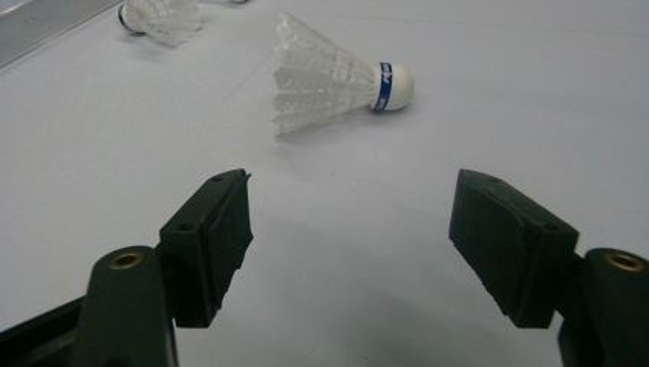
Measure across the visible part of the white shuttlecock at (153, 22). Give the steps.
Physical span: about 7.1 cm
Edge pixels: (120, 22), (199, 22)
Apparent span = 199 - 120 = 79 px
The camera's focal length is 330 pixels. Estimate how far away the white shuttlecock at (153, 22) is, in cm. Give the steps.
Depth = focal length * physical span / apparent span = 330 * 7.1 / 79 = 29.7 cm
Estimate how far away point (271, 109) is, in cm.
21.4
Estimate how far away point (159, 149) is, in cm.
20.2
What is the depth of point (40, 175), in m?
0.201
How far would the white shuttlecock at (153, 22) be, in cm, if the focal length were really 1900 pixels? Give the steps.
Depth = focal length * physical span / apparent span = 1900 * 7.1 / 79 = 170.8 cm
